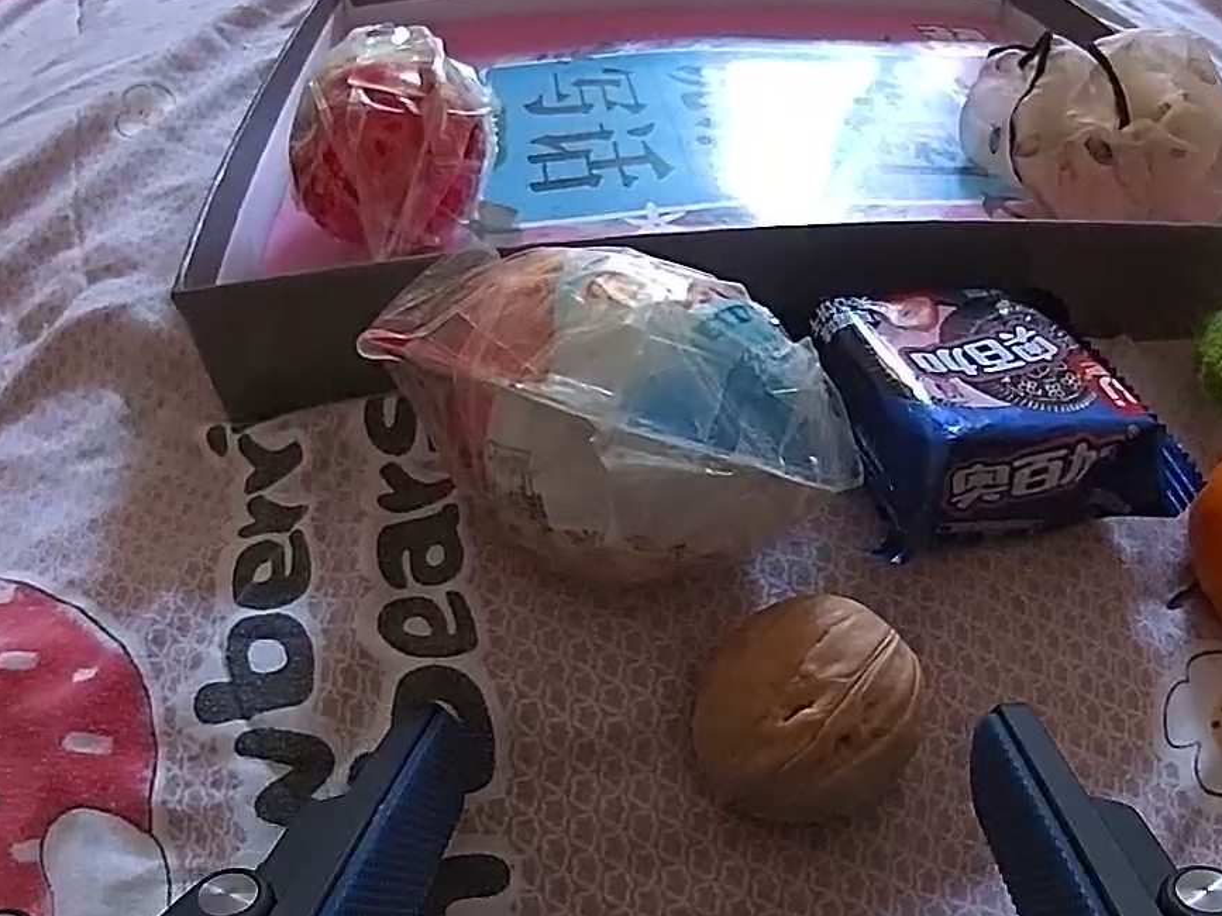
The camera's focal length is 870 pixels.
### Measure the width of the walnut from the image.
roughly 3.3 centimeters

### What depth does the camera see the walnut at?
roughly 11.4 centimeters

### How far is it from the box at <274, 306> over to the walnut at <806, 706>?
roughly 12.3 centimeters

